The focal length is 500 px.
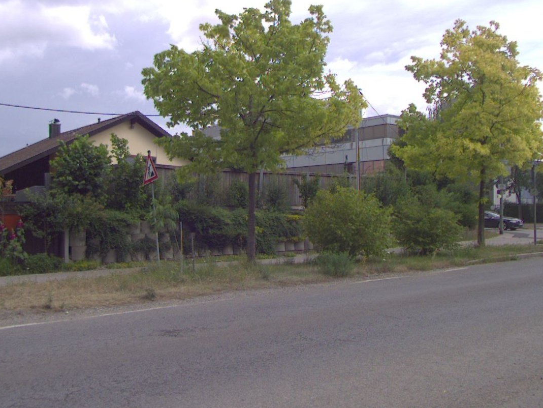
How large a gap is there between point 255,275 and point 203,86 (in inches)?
172

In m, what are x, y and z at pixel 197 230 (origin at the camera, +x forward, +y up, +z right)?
(17.03, -0.86, -2.57)

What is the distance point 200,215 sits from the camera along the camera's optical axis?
17.1 m

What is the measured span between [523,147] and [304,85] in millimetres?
8982

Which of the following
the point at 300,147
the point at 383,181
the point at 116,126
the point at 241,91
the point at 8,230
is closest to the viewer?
the point at 241,91

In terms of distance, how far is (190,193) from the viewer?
763 inches

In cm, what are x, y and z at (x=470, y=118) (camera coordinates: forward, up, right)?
(1629, 254, 607)

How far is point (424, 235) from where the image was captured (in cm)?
1496

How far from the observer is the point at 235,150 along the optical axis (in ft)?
41.4

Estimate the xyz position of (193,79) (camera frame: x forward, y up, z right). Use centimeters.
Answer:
(1058, 258, -168)

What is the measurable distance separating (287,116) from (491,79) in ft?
27.3

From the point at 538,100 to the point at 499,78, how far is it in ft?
4.48

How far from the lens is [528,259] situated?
14.5 m

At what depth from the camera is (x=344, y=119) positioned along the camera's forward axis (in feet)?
36.9

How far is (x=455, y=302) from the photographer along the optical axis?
786 centimetres

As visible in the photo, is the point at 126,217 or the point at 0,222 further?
the point at 126,217

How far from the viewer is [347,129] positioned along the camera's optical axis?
40.2ft

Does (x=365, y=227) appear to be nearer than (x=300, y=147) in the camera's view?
No

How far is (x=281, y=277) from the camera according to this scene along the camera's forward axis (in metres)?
9.90

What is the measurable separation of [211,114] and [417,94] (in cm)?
845

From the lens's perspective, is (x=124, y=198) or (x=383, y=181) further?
(x=383, y=181)

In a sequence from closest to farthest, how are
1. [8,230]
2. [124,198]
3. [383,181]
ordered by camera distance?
1. [8,230]
2. [124,198]
3. [383,181]

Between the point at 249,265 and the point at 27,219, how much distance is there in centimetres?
639
